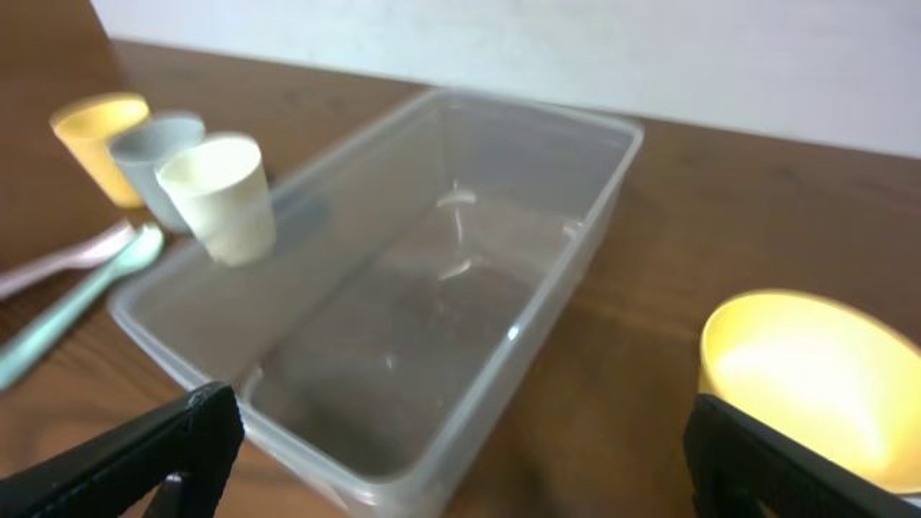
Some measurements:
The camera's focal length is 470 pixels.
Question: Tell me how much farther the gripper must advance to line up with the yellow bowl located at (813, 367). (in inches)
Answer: 6.6 inches ahead.

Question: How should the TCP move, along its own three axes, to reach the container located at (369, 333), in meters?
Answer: The fingertips will meet the container located at (369, 333) after a gripper-frame move of 0.065 meters to the left, 0.122 meters down and 0.217 meters forward.

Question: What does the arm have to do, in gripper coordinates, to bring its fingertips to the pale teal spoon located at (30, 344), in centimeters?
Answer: The gripper should go 31.5 centimeters to the left, 12.9 centimeters down and 20.9 centimeters forward.

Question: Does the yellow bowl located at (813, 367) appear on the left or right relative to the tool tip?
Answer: It's right for the yellow bowl located at (813, 367).

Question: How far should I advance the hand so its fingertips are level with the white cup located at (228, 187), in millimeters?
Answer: Approx. 264 millimeters.

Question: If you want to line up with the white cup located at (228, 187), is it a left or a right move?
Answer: Going by the photo, left.

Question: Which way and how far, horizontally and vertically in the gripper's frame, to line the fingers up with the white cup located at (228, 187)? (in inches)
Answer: Aligning the claw with the white cup located at (228, 187) in the gripper's frame takes 6.8 inches to the left and 1.0 inches down.

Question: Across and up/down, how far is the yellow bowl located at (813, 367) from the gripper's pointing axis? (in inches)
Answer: The sideways and vertical offset from the gripper's axis to the yellow bowl located at (813, 367) is 8.9 inches to the right and 4.5 inches down.

